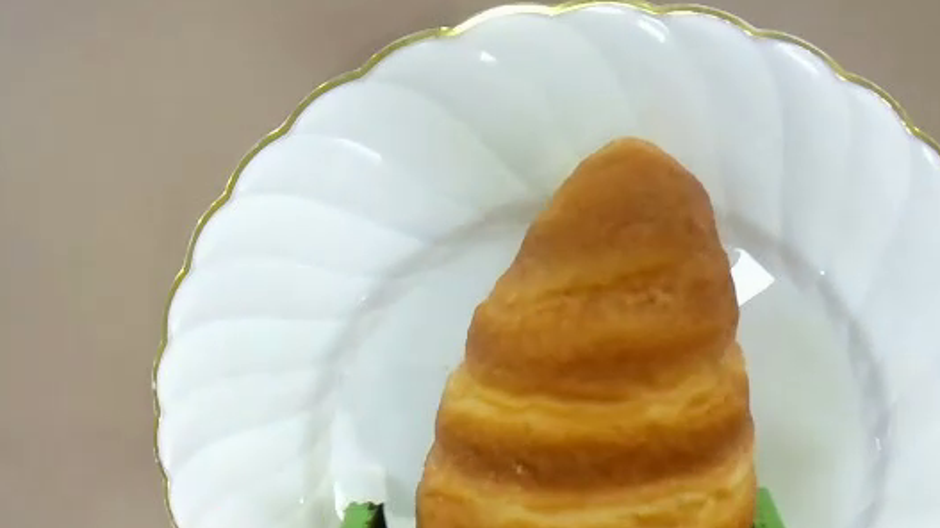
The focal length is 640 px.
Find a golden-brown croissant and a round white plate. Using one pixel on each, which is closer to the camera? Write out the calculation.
Golden-brown croissant: at (589, 432), depth ≈ 10.4 cm
Round white plate: at (309, 252), depth ≈ 13.0 cm
Depths: 10.4 < 13.0
Answer: golden-brown croissant
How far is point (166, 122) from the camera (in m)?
0.13
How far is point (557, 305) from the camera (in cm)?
10.8
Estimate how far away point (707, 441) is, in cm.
10.5
